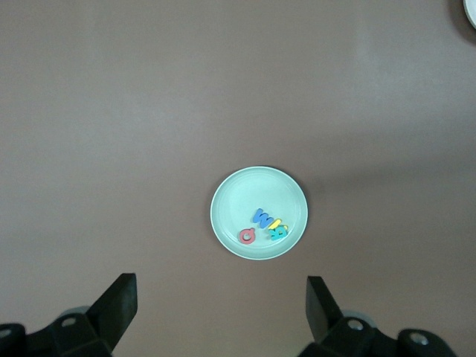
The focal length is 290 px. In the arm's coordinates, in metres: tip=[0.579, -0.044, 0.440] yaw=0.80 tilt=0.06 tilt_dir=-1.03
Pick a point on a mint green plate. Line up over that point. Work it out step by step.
Mint green plate: pixel (255, 187)
Spot straight below the gripper: (238, 181)
Error right in the image ≈ 0.035 m
Error up in the image ≈ -0.013 m
Image right, in the arm's axes = (cos(yaw), sin(yaw)) = (cos(0.80), sin(0.80)) = (0.697, 0.717)
Image up, in the arm's axes = (-sin(yaw), cos(yaw)) = (-0.717, 0.697)
Move = error right × image right + error up × image up = 0.035 × (0.697, 0.717) + (-0.013) × (-0.717, 0.697) = (0.034, 0.016) m
Target = tip + move = (0.579, -0.044) + (0.034, 0.016) = (0.613, -0.028) m
Distance to move = √(0.034² + 0.016²) = 0.038 m
Lined up before moving (within 0.02 m)? 0.038 ≥ 0.02, so no
